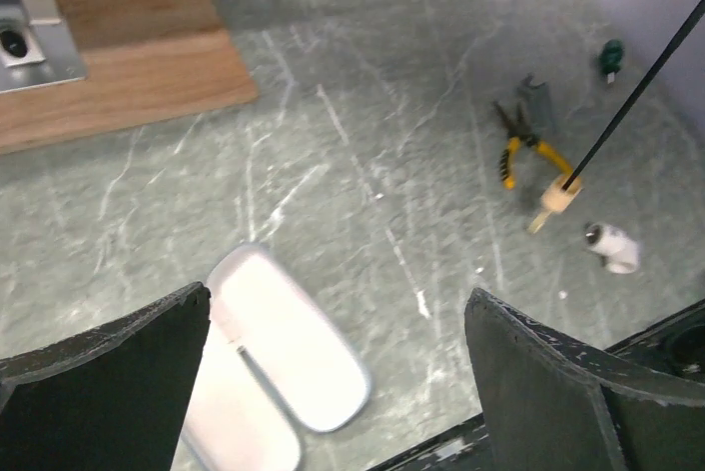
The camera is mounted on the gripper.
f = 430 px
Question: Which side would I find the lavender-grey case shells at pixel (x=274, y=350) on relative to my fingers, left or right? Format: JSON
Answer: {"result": "left"}

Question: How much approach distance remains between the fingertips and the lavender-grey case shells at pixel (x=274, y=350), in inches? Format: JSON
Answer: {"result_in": 3.6}

